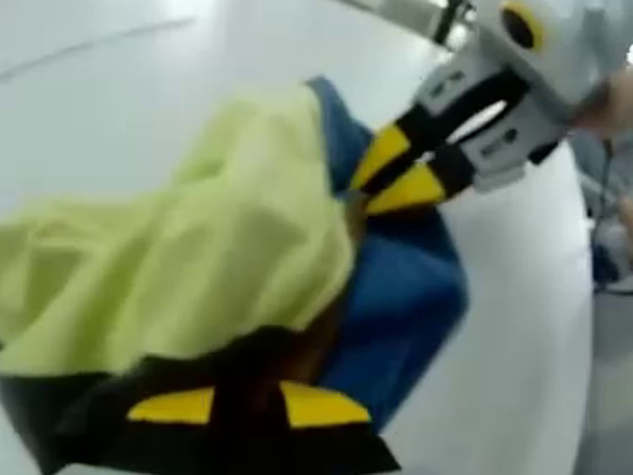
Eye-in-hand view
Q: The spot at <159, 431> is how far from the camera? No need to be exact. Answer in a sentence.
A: The scene depth at the spot at <159, 431> is 7 cm.
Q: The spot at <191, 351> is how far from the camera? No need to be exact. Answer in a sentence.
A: The scene depth at the spot at <191, 351> is 10 cm.
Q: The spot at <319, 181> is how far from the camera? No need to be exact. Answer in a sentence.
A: The scene depth at the spot at <319, 181> is 14 cm.
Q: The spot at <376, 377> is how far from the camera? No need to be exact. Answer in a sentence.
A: The scene depth at the spot at <376, 377> is 15 cm.
